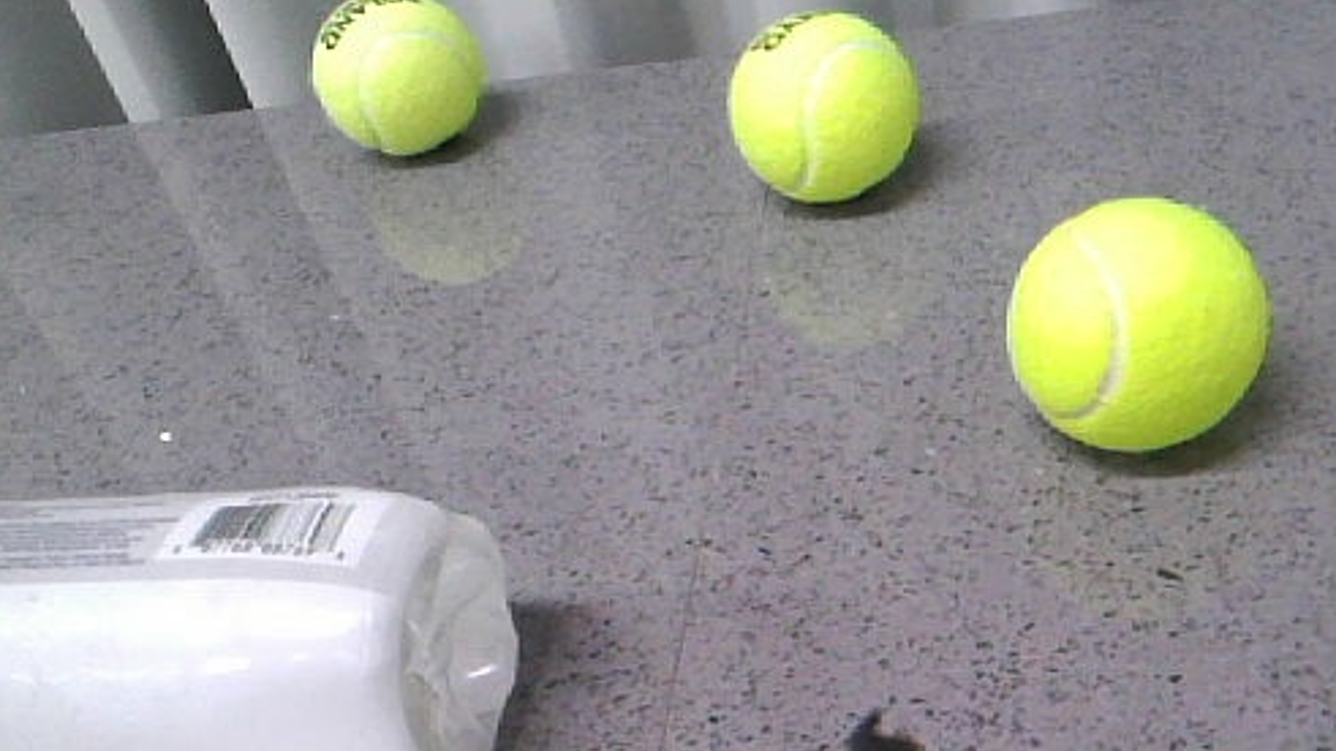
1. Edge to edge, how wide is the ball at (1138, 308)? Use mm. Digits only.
66
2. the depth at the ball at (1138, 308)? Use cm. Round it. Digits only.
33
